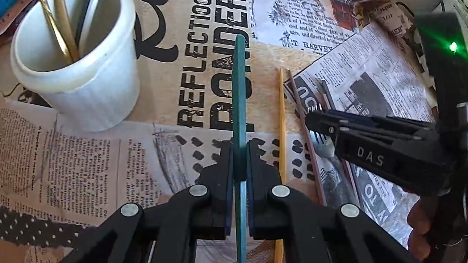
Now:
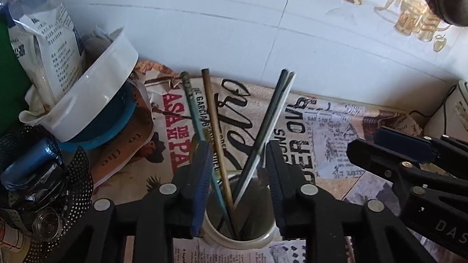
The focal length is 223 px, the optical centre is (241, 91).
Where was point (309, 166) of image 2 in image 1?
[243, 24]
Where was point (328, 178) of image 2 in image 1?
[271, 44]
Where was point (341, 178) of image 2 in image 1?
[294, 48]
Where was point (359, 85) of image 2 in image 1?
out of view
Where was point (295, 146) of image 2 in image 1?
[224, 0]
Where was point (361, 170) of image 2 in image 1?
[325, 47]
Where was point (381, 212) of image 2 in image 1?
on the gripper
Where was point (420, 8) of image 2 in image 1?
out of view
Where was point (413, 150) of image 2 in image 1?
moved
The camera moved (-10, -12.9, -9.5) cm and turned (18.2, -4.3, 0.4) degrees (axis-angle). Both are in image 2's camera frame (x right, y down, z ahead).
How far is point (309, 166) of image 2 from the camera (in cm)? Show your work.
Match in image 1: (243, 24)
Lens distortion: too large to triangulate
Estimated depth: about 36.8 cm
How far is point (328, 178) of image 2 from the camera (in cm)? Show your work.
Match in image 1: (271, 44)
Lens distortion: too large to triangulate
Estimated depth: about 35.5 cm
